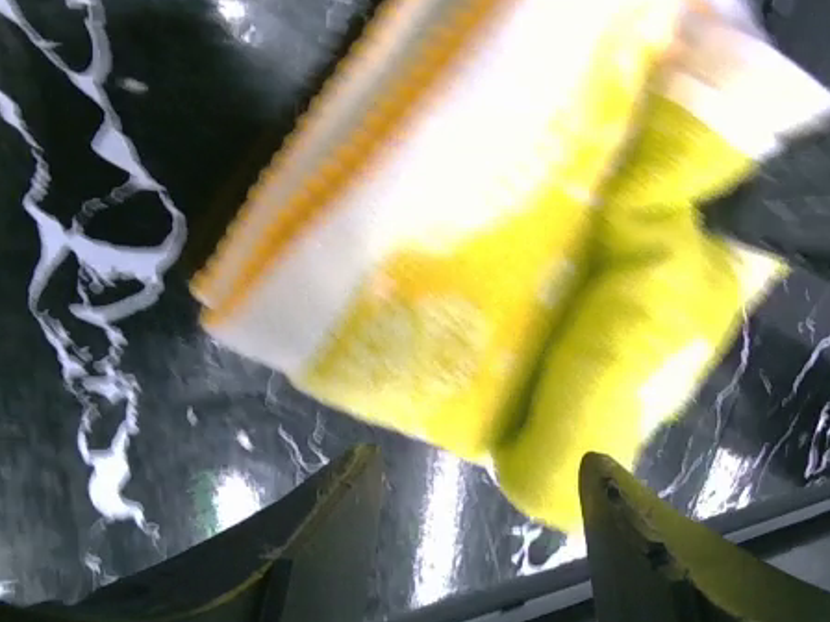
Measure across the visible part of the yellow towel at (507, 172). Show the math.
Actual size ≈ 11.0 cm
Endpoints: (347, 61), (732, 328)
Size in the image = √((732 − 347)² + (328 − 61)²) = 469 px
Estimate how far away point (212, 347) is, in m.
0.160
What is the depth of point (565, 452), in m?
0.177
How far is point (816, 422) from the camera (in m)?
0.313
